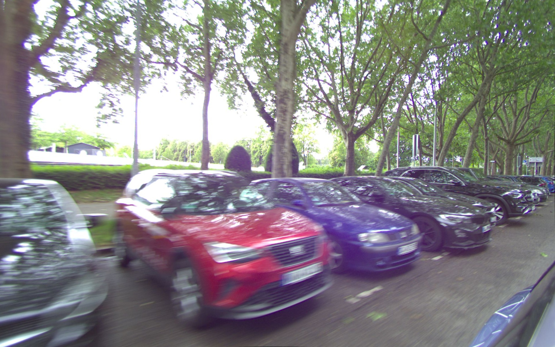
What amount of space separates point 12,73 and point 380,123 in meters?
34.2

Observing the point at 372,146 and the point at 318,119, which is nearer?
the point at 318,119

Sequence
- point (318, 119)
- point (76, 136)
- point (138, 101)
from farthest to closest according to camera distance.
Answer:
point (76, 136) > point (318, 119) > point (138, 101)

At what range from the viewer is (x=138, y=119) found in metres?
13.3

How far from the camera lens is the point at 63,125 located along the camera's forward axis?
57936 millimetres

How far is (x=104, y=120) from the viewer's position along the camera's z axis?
1755cm

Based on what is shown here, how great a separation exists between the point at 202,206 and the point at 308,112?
2813 cm

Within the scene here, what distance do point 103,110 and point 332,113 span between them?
20191 mm

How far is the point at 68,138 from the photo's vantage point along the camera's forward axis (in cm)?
5919

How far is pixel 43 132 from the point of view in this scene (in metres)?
57.7

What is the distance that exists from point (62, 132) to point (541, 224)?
73431 millimetres

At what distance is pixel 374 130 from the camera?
40.1m

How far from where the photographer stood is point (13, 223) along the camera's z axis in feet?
10.9

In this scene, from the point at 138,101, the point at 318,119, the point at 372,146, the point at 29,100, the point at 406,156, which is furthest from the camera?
the point at 372,146

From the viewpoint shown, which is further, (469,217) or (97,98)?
(97,98)

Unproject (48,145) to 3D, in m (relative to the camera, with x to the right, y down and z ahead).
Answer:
(-52.98, -5.72, 67.37)

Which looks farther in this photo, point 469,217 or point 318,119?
point 318,119

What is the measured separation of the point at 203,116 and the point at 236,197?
11.6 meters

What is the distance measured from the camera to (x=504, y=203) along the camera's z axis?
848cm

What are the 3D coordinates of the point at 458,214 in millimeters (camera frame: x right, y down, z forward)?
(3426, 801, 5337)

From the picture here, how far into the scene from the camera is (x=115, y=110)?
1666 cm

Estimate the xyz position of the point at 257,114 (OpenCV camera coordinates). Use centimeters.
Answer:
(-103, -339, 1828)

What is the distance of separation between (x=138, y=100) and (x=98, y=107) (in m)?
5.07
